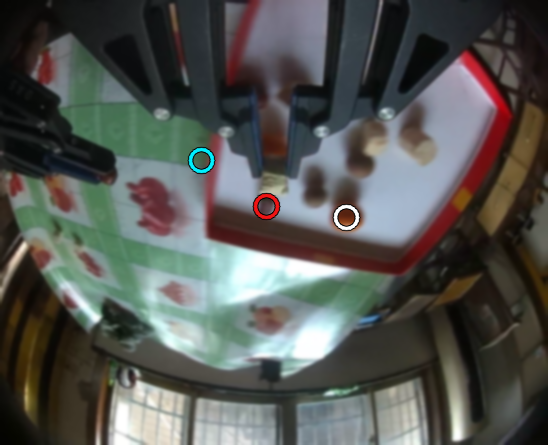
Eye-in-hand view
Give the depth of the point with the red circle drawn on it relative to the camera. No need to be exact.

197 mm

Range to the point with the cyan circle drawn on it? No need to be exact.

187 mm

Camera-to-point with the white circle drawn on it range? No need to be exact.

190 mm

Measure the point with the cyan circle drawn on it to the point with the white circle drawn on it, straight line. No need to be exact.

147 mm

